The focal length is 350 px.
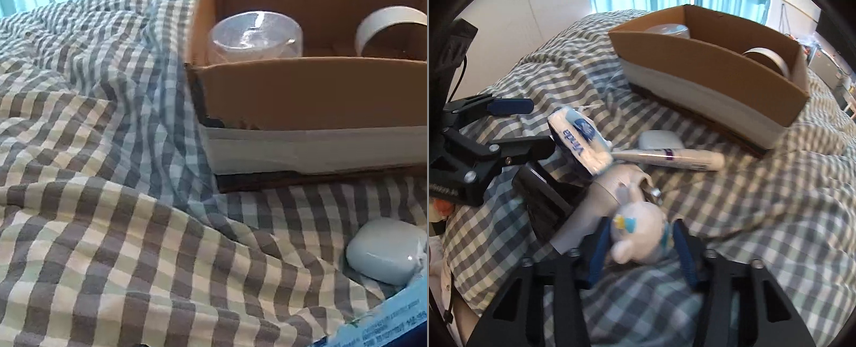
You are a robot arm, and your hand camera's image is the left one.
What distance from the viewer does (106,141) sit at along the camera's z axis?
0.24 m

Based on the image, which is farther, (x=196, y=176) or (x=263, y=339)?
(x=196, y=176)

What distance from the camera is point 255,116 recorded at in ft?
0.59

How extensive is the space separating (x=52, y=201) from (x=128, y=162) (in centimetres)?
8.8

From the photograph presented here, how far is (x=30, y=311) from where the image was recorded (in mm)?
106

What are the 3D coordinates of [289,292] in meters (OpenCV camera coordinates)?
(0.040, 0.063, 0.172)

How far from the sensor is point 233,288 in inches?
6.54

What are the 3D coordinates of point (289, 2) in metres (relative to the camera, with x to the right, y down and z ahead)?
(0.063, -0.169, 0.300)

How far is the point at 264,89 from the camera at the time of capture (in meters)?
0.17

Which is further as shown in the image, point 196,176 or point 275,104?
point 196,176

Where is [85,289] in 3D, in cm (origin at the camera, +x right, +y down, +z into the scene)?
(-5.0, 4.0, 11.9)

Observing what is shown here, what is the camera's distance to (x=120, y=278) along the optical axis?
13.4 centimetres

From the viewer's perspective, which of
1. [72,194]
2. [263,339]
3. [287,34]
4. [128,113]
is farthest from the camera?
[128,113]

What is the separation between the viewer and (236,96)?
16.9 cm

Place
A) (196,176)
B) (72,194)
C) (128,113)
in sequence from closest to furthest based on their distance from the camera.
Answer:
(72,194), (196,176), (128,113)

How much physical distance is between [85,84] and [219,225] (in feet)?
0.70

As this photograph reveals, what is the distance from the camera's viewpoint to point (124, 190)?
0.563ft

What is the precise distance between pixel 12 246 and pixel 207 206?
0.12 metres

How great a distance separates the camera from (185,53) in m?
0.17

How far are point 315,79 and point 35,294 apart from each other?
153 mm

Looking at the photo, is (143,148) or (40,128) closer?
(40,128)

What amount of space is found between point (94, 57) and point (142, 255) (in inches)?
10.15

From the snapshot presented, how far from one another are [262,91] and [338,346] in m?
0.12
